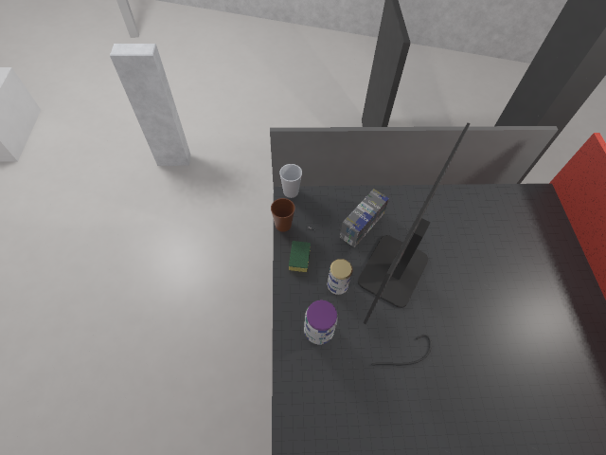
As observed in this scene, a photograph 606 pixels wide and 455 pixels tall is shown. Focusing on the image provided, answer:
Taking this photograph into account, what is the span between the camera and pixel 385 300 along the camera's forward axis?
4.060ft

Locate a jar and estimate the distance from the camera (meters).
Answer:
(320, 321), 1.060 meters

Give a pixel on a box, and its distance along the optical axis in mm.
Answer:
[364, 217], 1287 mm

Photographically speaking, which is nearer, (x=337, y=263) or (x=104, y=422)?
(x=337, y=263)

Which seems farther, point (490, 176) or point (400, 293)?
point (490, 176)

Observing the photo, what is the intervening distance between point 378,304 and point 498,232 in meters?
0.52

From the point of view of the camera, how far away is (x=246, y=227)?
2.37m

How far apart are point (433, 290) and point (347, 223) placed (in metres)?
0.35

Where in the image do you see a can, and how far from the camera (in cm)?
(339, 276), 114.7 cm

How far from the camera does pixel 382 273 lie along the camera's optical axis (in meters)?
1.28

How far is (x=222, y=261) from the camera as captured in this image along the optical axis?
224.4 centimetres

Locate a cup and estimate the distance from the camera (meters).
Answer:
(291, 174), 1.418 meters

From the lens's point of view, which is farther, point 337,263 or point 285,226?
point 285,226

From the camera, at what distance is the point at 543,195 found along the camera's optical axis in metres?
1.47

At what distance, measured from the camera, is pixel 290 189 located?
1385mm

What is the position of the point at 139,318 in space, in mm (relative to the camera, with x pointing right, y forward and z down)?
(-847, 2060, 469)

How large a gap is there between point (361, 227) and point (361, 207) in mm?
81

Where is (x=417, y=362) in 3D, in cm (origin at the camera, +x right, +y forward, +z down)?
(32.7, 113.9, 38.7)

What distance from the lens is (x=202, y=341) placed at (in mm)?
2004

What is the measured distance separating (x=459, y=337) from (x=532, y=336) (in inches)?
8.76

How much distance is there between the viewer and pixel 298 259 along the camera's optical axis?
1273 mm
